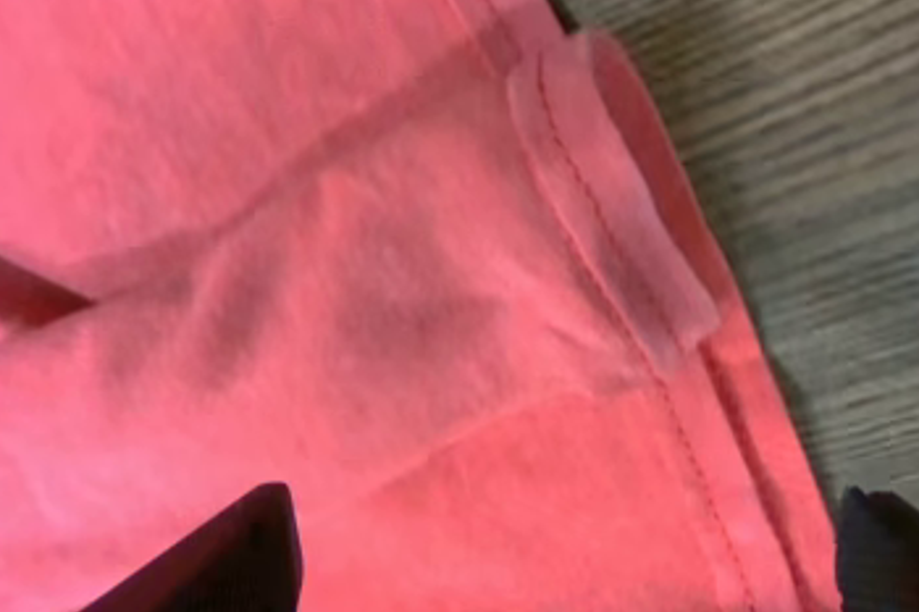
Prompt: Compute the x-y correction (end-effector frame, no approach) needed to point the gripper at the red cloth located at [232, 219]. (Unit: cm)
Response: Left 7.0 cm, then up 0.2 cm

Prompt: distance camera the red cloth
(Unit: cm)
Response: 16.5 cm

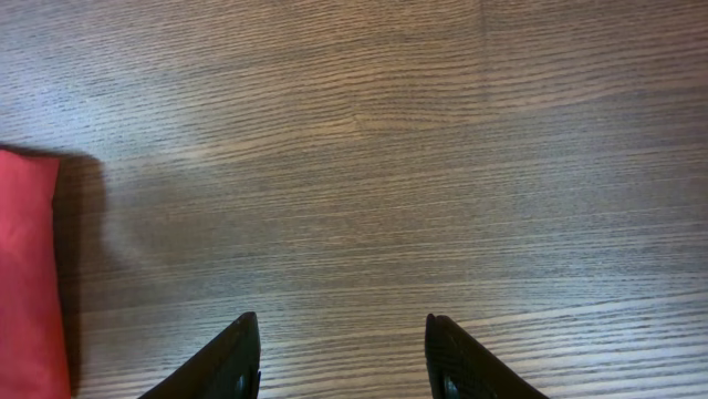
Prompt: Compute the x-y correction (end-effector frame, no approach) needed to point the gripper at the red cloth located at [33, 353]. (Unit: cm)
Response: Left 19.2 cm, then down 10.3 cm

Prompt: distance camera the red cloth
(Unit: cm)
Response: 21.5 cm

